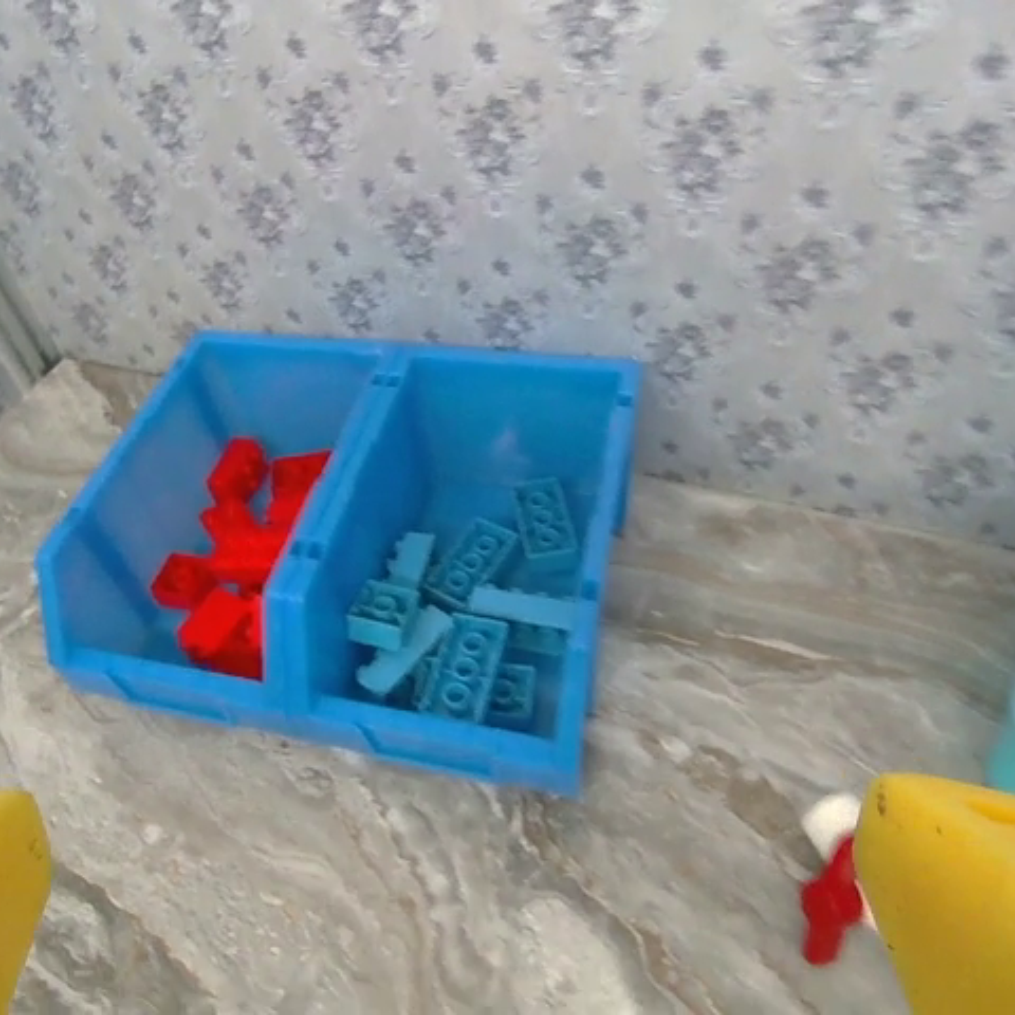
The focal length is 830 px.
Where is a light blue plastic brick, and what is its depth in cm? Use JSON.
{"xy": [546, 527], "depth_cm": 53.3}
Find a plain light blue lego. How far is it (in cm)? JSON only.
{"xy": [381, 618], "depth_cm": 46.3}
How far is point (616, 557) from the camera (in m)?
0.54
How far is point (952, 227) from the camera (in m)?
0.40
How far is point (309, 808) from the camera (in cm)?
45.4
